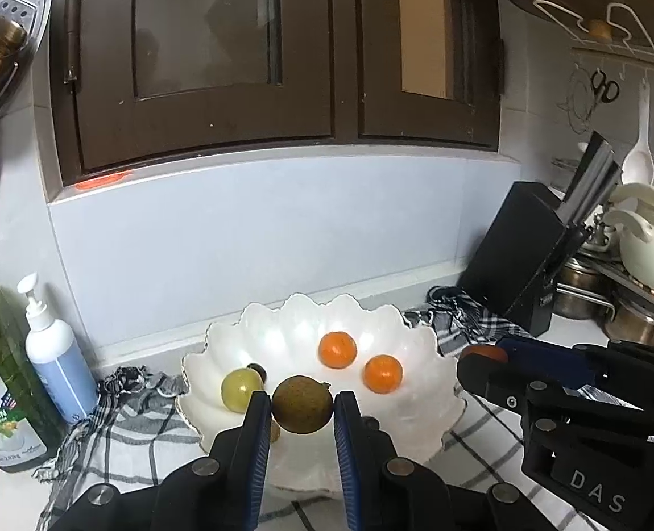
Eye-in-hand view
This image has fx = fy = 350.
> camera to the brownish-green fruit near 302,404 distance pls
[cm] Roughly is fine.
11 centimetres
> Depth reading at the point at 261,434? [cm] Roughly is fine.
9 centimetres
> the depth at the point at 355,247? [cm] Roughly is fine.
49 centimetres
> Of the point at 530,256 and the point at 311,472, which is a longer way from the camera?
the point at 530,256
